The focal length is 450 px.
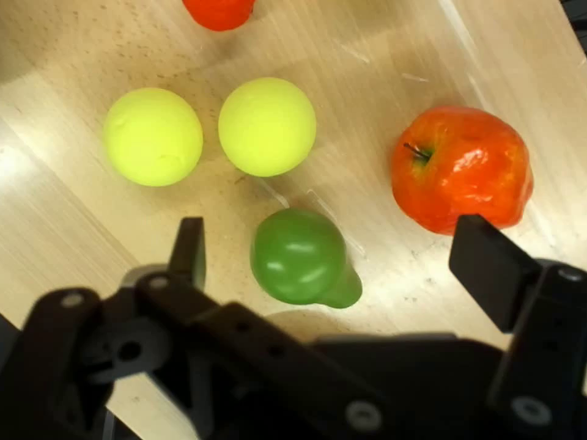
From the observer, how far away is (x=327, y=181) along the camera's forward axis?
31.9 cm

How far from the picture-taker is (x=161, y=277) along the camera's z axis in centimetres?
11.1

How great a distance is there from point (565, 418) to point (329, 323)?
0.940 feet

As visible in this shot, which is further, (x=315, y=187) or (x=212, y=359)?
(x=315, y=187)

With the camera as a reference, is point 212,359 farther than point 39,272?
No

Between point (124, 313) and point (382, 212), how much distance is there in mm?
244

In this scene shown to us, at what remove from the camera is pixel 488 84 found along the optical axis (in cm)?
31.1

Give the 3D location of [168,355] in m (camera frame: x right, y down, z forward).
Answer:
(-0.031, 0.033, 0.107)

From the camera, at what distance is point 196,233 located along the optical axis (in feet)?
0.464

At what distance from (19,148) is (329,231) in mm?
227

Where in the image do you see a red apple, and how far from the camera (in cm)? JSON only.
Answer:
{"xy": [463, 172], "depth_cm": 26.8}

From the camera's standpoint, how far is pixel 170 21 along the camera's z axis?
0.940 ft

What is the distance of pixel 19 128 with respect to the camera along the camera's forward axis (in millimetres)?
304

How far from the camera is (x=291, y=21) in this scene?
287 millimetres

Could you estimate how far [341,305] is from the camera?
33.5cm

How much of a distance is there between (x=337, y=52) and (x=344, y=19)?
20mm

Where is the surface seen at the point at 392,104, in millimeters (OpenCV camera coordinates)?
(64, -76, 301)
